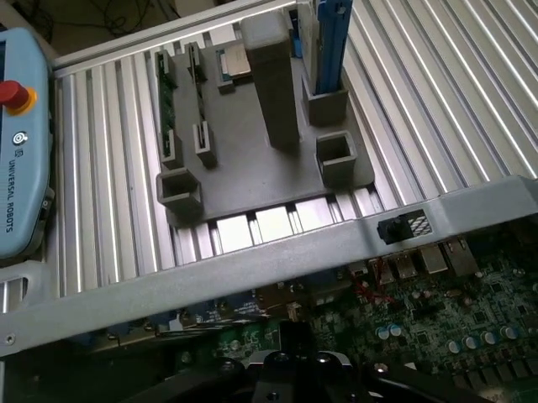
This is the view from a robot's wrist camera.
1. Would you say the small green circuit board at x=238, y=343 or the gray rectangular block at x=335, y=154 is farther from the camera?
The gray rectangular block is the farther one.
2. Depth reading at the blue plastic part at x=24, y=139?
34.7 cm.
